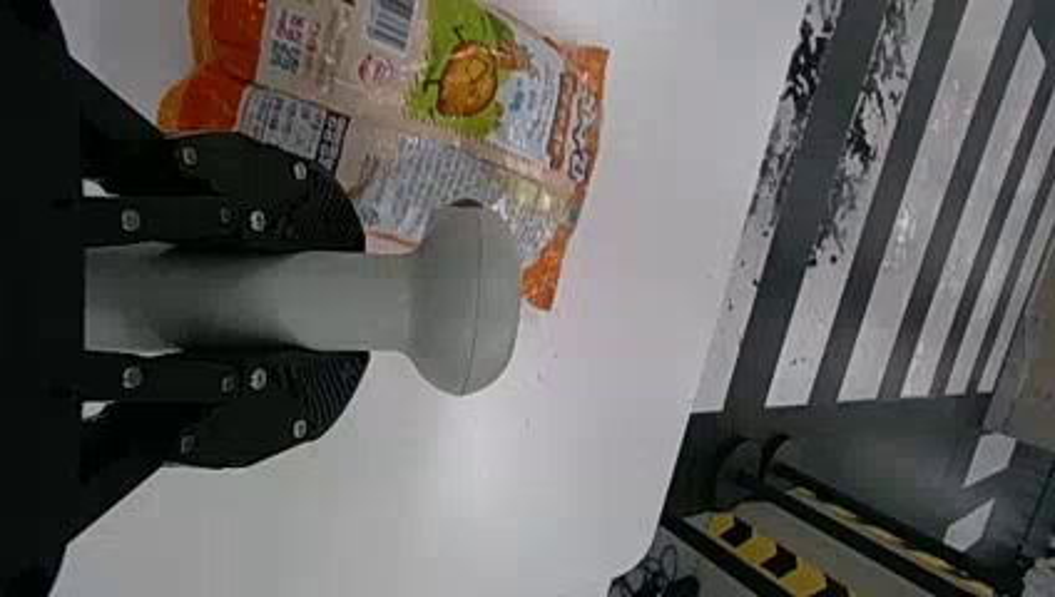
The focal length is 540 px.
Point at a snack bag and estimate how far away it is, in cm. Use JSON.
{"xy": [416, 93], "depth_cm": 24.2}
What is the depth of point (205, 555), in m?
0.299
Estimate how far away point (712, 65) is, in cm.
45.0
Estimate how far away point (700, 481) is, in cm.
212.2
